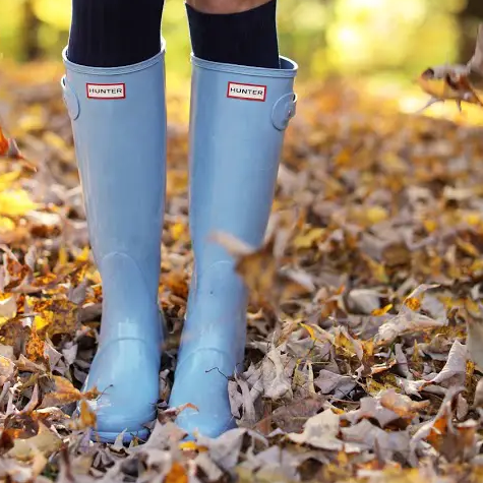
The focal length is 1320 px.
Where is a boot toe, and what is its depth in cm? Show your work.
Position in the image: (124, 388)
Edges: (112, 441), (129, 339)
Apparent span = √((129 − 112)² + (441 − 339)²) = 103 px
Physical span ≈ 10.7 cm
Depth = focal length × physical span ÷ apparent span = 1320 × 10.7 ÷ 103 = 137.1 cm
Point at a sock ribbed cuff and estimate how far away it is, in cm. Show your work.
Position in the image: (236, 36)
Edges: (189, 32), (277, 40)
Apparent span = √((277 − 189)² + (40 − 32)²) = 88 px
Physical span ≈ 9.2 cm
Depth = focal length × physical span ÷ apparent span = 1320 × 9.2 ÷ 88 = 138.0 cm
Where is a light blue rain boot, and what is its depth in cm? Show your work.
Position in the image: (123, 230)
Edges: (117, 68), (129, 440)
Apparent span = √((129 − 117)² + (440 − 68)²) = 372 px
Physical span ≈ 39.1 cm
Depth = focal length × physical span ÷ apparent span = 1320 × 39.1 ÷ 372 = 138.7 cm
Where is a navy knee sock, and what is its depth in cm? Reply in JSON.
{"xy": [116, 4], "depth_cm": 132.7}
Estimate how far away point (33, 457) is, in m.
1.24
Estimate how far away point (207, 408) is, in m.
1.33
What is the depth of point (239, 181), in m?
1.39
